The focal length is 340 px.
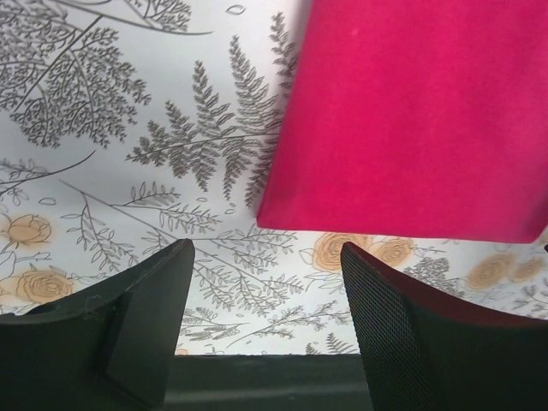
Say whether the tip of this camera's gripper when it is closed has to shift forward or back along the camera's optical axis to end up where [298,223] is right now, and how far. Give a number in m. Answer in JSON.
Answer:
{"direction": "forward", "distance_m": 0.041}

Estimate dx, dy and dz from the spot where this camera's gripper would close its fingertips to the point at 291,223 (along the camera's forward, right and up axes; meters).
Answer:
(0.039, 0.015, 0.010)

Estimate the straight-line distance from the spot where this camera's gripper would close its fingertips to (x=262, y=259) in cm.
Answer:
5.9

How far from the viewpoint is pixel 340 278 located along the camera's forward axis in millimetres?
234

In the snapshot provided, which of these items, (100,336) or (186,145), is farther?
(186,145)

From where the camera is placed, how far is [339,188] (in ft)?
0.590

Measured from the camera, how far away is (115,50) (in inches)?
5.02

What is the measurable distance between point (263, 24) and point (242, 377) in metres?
0.260

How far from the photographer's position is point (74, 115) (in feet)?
0.450

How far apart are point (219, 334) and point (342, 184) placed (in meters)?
0.140

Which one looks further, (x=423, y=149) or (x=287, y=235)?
(x=287, y=235)

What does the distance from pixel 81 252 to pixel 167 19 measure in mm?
122

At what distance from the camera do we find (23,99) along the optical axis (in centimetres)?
13.0

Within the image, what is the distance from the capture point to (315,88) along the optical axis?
0.147 metres

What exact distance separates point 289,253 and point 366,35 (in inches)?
4.92

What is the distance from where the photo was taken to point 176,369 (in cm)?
25.2

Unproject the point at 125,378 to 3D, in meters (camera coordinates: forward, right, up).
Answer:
(0.083, -0.035, -0.042)

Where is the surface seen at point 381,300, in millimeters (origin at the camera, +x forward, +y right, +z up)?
(95, 32, -26)

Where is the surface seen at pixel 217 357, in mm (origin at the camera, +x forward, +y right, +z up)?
(255, -38, -114)

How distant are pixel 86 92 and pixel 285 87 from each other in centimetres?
8.3

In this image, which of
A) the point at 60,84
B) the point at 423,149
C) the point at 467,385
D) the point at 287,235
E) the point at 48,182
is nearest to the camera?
the point at 467,385

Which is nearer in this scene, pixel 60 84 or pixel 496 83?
pixel 60 84

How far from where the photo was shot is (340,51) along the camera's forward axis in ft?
0.457

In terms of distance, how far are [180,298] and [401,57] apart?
5.46 inches

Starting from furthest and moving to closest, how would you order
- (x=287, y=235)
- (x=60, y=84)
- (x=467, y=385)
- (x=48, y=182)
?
1. (x=287, y=235)
2. (x=48, y=182)
3. (x=60, y=84)
4. (x=467, y=385)

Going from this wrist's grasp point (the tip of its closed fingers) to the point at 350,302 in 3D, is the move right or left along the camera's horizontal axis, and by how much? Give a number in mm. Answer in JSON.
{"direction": "right", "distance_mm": 34}

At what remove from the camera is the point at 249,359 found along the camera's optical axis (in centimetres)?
26.6
